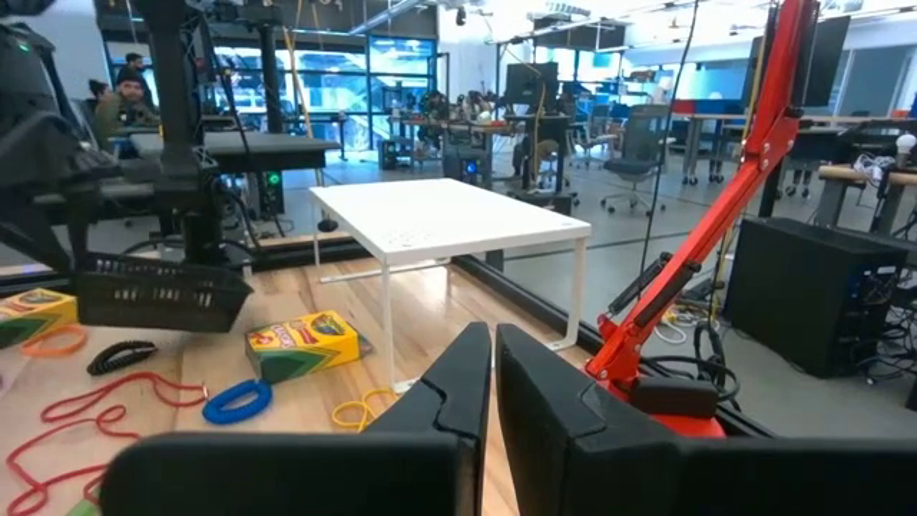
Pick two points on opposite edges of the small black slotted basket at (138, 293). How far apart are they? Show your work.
Physical size: about 6.9 cm
Edge pixels: (160, 328), (164, 260)
Size in pixels = sqrt((164 - 160)^2 + (328 - 260)^2) = 68 px
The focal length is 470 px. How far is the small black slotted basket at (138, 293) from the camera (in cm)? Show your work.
Depth = focal length * physical size / size in pixels = 470 * 6.9 / 68 = 47.7 cm
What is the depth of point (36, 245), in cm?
38.7
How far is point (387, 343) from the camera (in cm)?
40.8
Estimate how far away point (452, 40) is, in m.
3.949
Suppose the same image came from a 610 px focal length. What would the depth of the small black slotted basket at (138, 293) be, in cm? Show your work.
Depth = focal length * physical size / size in pixels = 610 * 6.9 / 68 = 61.9 cm
